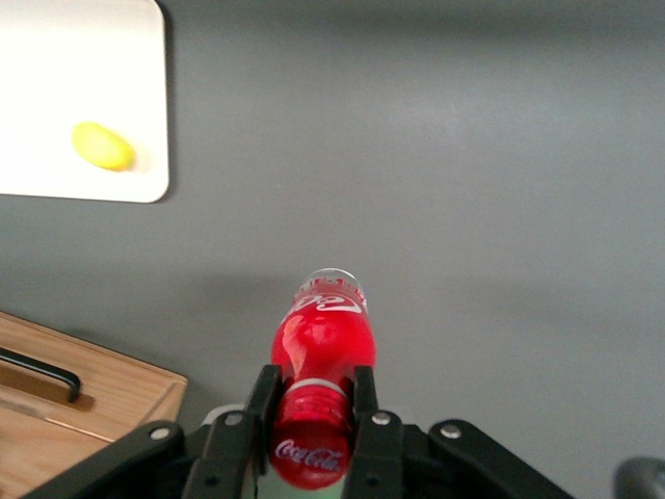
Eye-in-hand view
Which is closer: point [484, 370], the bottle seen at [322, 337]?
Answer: the bottle seen at [322, 337]
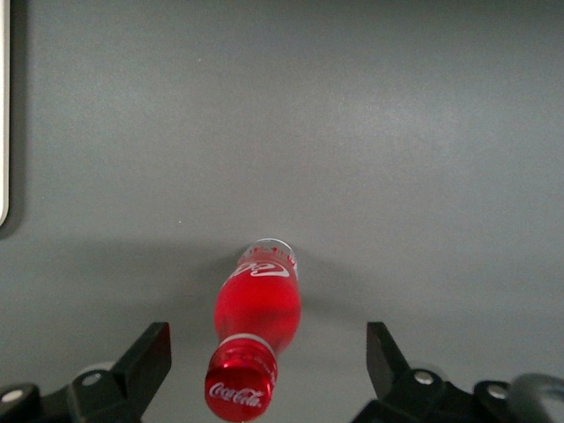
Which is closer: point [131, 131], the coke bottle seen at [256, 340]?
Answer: the coke bottle seen at [256, 340]
